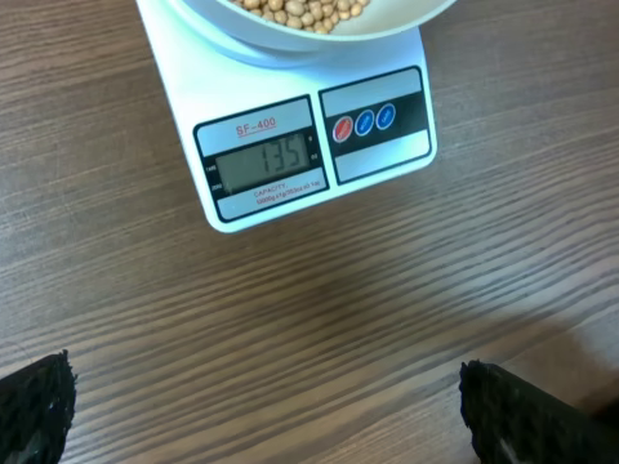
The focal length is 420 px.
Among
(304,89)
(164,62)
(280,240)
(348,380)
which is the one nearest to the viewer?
(164,62)

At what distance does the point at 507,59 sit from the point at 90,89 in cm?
27.2

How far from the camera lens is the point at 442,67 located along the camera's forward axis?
0.932 ft

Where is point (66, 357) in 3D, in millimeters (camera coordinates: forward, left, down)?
(224, 137, 71)

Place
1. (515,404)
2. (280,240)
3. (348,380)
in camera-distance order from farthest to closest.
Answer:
(348,380) > (280,240) > (515,404)

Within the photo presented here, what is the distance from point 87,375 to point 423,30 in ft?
0.97

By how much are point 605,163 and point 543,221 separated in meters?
0.07

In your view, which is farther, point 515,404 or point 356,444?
point 356,444

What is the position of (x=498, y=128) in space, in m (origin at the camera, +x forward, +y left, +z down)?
(0.304, -0.132, -0.073)

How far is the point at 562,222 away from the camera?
0.33m

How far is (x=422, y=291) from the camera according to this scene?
0.30 metres

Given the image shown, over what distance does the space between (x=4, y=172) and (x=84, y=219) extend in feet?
0.15

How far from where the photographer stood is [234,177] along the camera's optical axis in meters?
0.23

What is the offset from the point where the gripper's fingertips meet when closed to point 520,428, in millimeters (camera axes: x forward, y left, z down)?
(-14, -48, 3)

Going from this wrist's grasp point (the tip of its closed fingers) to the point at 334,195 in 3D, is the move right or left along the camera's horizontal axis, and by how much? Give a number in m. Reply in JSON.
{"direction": "right", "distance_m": 0.023}

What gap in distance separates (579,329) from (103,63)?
15.50 inches

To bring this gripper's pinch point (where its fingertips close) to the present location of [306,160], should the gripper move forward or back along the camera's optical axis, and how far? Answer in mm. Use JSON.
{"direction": "forward", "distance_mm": 146}

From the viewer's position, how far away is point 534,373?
34.2 centimetres

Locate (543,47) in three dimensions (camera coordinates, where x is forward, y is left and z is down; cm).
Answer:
(31.0, -16.6, -13.2)

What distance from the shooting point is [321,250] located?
269 mm

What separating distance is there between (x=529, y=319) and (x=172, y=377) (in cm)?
26.7

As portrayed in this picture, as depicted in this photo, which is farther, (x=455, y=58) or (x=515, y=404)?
(x=455, y=58)

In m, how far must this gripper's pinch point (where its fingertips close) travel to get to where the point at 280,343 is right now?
0.18

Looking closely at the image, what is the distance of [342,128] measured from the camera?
244mm

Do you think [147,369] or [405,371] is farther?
[405,371]

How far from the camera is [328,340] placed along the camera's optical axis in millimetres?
278

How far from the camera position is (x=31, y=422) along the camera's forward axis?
0.250 ft
